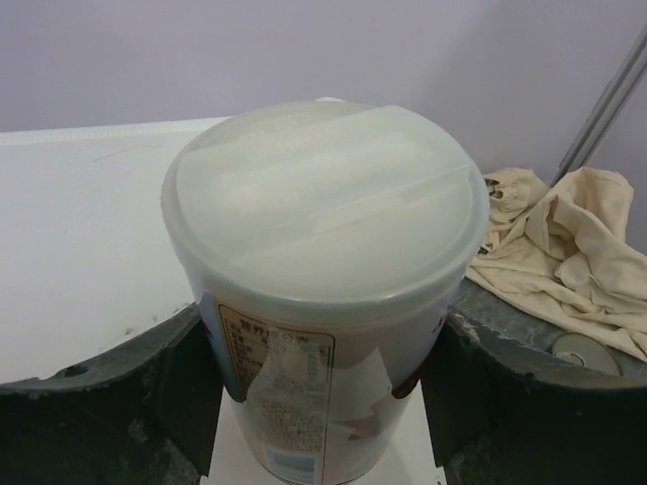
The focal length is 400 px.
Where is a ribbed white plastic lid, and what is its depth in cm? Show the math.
Location: (325, 202)
Edge pixels: (163, 203), (487, 203)
Size in the image = 487 - 163 = 324 px
True size ~ 6.8 cm
Distance = focal length * true size / size in the image = 400 * 6.8 / 324 = 8.4 cm
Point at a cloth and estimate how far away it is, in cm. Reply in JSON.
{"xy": [556, 258], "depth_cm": 62.8}
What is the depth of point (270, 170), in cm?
8.8
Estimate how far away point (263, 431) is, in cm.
11.2
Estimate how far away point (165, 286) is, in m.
0.20
